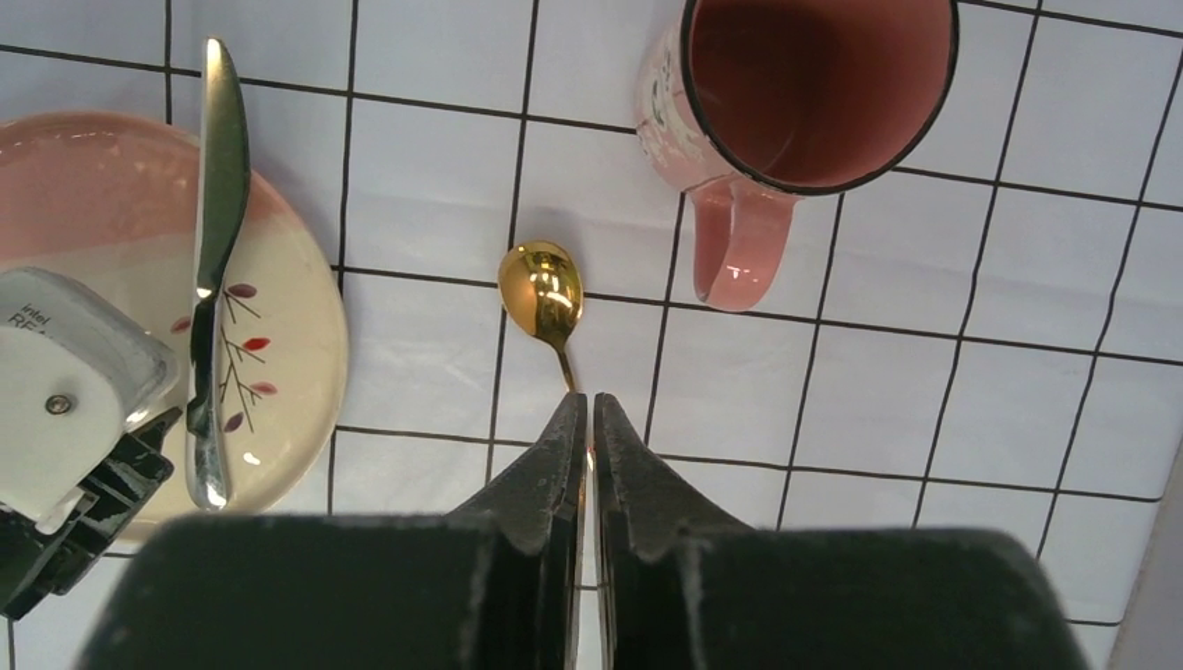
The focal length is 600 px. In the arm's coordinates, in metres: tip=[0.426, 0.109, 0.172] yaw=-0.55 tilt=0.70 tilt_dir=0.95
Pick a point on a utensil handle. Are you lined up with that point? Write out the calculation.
Utensil handle: at (207, 473)
Spot straight below the gripper: (573, 310)
Offset right in the image ≈ -0.187 m
Offset up in the image ≈ -0.084 m
Image right, in the arm's axes = (cos(yaw), sin(yaw)) = (cos(-0.55), sin(-0.55)) = (0.853, -0.523)
Image up, in the arm's axes = (-sin(yaw), cos(yaw)) = (0.523, 0.853)
Move = offset right · image right + offset up · image up = -0.187 · (0.853, -0.523) + (-0.084) · (0.523, 0.853) = (-0.203, 0.026) m
New position = tip + move = (0.426, 0.109) + (-0.203, 0.026) = (0.223, 0.135) m
Length of the move = √((-0.203)² + 0.026²) = 0.205 m
Lined up (within 0.02 m)? 0.205 ≥ 0.02, so no
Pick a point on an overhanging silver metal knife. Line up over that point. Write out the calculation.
Overhanging silver metal knife: at (223, 173)
Spot straight below the gripper: (573, 310)
Offset right in the image ≈ -0.159 m
Offset up in the image ≈ 0.064 m
Image right, in the arm's axes = (cos(yaw), sin(yaw)) = (cos(-0.55), sin(-0.55)) = (0.853, -0.523)
Image up, in the arm's axes = (-sin(yaw), cos(yaw)) = (0.523, 0.853)
Move = offset right · image right + offset up · image up = -0.159 · (0.853, -0.523) + 0.064 · (0.523, 0.853) = (-0.102, 0.138) m
New position = tip + move = (0.426, 0.109) + (-0.102, 0.138) = (0.324, 0.247) m
Length of the move = √((-0.102)² + 0.138²) = 0.172 m
Lined up to begin with (within 0.02 m)? 0.172 ≥ 0.02, so no
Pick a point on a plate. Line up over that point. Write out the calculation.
Plate: at (96, 166)
Spot straight below the gripper: (573, 310)
Offset right in the image ≈ -0.218 m
Offset up in the image ≈ 0.067 m
Image right, in the arm's axes = (cos(yaw), sin(yaw)) = (cos(-0.55), sin(-0.55)) = (0.853, -0.523)
Image up, in the arm's axes = (-sin(yaw), cos(yaw)) = (0.523, 0.853)
Move = offset right · image right + offset up · image up = -0.218 · (0.853, -0.523) + 0.067 · (0.523, 0.853) = (-0.151, 0.171) m
New position = tip + move = (0.426, 0.109) + (-0.151, 0.171) = (0.275, 0.280) m
Length of the move = √((-0.151)² + 0.171²) = 0.228 m
Lined up to begin with (within 0.02 m)? 0.228 ≥ 0.02, so no
